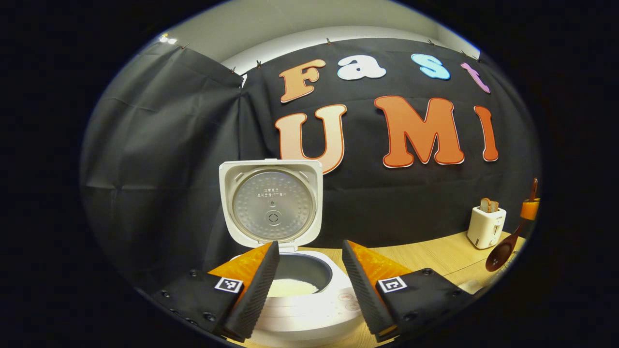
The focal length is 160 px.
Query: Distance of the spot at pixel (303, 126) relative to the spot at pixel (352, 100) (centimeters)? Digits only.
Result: 25.0
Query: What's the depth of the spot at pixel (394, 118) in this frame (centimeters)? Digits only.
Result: 47.1
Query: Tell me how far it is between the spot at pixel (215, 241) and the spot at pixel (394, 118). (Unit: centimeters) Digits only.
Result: 96.5
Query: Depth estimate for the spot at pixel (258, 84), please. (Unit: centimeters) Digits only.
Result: 88.2
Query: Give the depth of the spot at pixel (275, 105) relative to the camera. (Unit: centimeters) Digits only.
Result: 76.8
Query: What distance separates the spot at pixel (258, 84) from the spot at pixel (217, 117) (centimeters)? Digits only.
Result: 41.7
